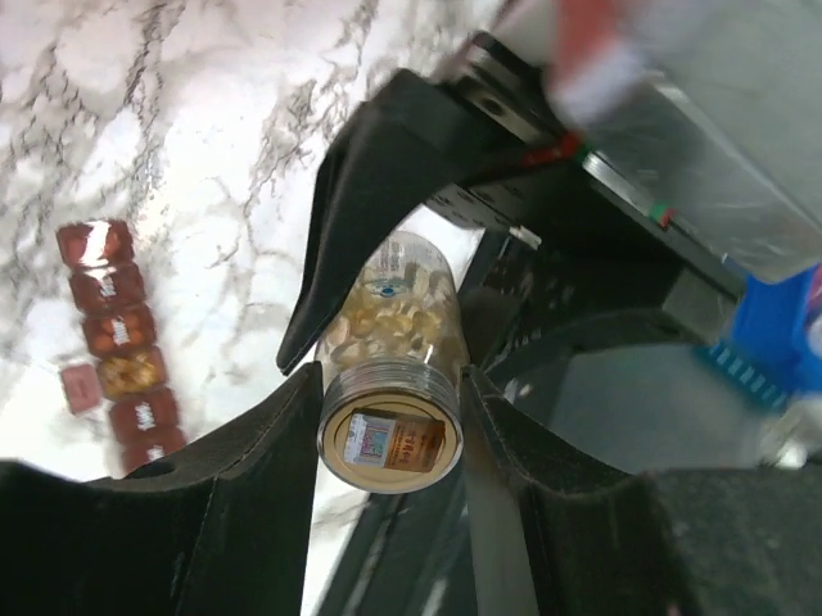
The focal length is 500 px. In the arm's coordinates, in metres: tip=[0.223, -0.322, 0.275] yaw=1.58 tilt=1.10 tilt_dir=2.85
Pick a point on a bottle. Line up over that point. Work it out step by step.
Bottle: pixel (392, 353)
Where the gripper would land: (393, 377)
Error right in the picture ≈ -0.005 m
Error up in the picture ≈ 0.006 m
Picture right, in the arm's axes = (cos(yaw), sin(yaw)) = (cos(1.58), sin(1.58)) = (-0.009, 1.000)
Picture up, in the arm's axes = (-sin(yaw), cos(yaw)) = (-1.000, -0.009)
Move = error right × picture right + error up × picture up = -0.005 × (-0.009, 1.000) + 0.006 × (-1.000, -0.009) = (-0.006, -0.005) m
New position = tip + move = (0.223, -0.322) + (-0.006, -0.005) = (0.217, -0.327) m
Distance to move = √((-0.006)² + (-0.005)²) = 0.008 m
Lined up already (within 0.02 m)? 0.008 < 0.02, so yes
